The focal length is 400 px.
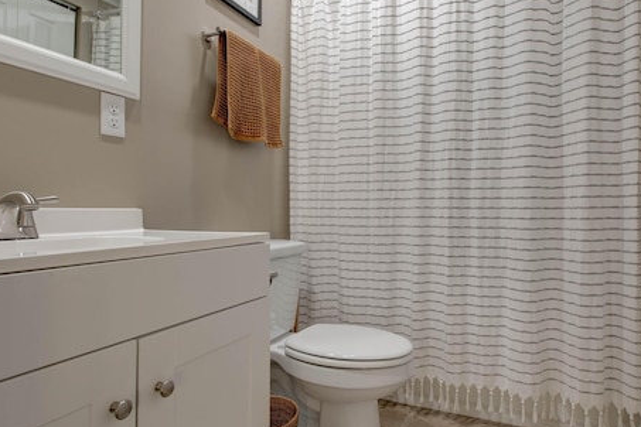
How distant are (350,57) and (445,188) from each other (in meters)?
0.77

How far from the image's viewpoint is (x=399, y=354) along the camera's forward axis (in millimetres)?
1324

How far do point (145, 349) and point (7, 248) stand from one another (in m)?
0.39

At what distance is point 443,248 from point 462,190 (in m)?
0.26

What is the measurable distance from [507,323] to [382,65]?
4.06ft

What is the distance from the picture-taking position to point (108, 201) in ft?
3.99

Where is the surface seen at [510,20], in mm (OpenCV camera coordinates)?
(771, -780, 1555)

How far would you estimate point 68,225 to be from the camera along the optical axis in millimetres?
1109

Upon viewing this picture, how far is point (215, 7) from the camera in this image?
62.8 inches

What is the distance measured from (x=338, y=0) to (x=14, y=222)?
1631 mm

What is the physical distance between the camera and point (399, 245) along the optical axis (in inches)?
70.3

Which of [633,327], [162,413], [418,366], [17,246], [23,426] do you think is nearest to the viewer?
[23,426]

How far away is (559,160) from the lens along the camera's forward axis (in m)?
1.50

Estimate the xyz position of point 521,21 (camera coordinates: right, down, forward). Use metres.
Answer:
(0.80, -0.76, 1.53)

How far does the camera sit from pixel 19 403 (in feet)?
1.81

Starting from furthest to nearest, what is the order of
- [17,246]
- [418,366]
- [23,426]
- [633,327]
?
[418,366] → [633,327] → [17,246] → [23,426]

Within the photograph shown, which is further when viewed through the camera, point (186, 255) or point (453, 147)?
point (453, 147)

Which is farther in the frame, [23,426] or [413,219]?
[413,219]

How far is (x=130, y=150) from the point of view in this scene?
128 centimetres

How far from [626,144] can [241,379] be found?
1.49 meters

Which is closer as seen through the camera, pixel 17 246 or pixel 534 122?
pixel 17 246

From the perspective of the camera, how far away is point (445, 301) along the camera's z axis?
5.47 ft

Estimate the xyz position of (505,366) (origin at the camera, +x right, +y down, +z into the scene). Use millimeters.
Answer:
(757, 624, 1557)
